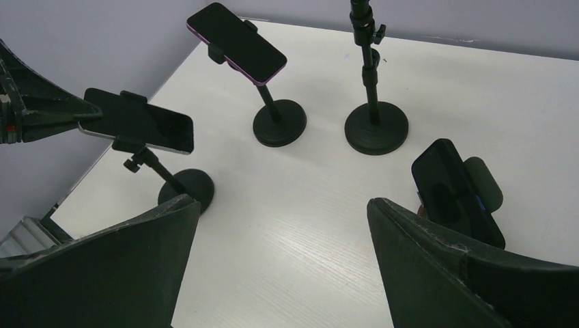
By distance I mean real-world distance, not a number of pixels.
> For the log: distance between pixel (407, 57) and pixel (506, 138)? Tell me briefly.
Between pixel (407, 57) and pixel (506, 138), the distance is 0.249 metres.
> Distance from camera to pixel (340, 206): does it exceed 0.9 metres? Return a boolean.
False
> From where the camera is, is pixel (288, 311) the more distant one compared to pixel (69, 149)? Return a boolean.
False
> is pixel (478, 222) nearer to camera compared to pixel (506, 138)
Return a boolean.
True
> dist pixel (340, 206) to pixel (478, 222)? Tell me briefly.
From pixel (340, 206) to pixel (478, 222) it is 0.211 metres.
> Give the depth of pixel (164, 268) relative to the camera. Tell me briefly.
Pixel (164, 268) appears at a camera distance of 0.109 metres.
